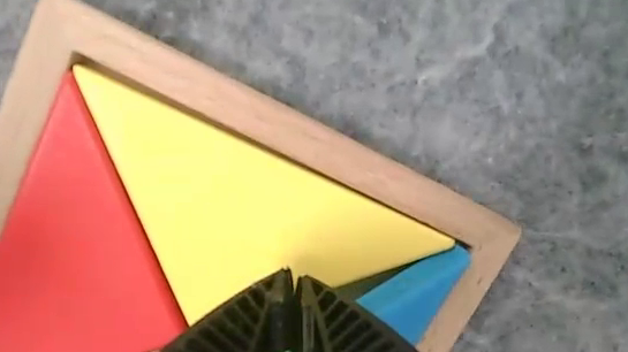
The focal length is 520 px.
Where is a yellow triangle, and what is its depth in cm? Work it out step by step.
Pixel: (234, 206)
Endpoints: (186, 321), (265, 151)
Apparent size = √((265 − 186)² + (321 − 151)²) = 187 px
Real size ≈ 4.8 cm
Depth = focal length × real size ÷ apparent size = 520 × 4.8 ÷ 187 = 13.3 cm
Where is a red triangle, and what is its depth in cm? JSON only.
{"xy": [61, 252], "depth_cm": 12.5}
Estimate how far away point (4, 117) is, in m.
0.118
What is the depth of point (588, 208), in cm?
13.7
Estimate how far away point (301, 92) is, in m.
0.127
